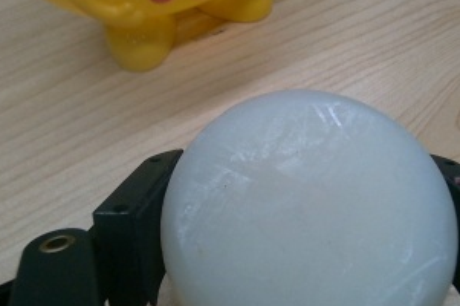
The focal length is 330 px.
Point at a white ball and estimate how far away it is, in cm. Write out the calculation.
Location: (310, 233)
Endpoints: (164, 213), (454, 213)
Size in pixels = 454 - 164 = 290 px
Physical size ≈ 6.2 cm
Distance = focal length * physical size / size in pixels = 330 * 6.2 / 290 = 7.1 cm
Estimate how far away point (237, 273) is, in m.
0.064
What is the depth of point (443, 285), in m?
0.065
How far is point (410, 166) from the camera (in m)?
0.072
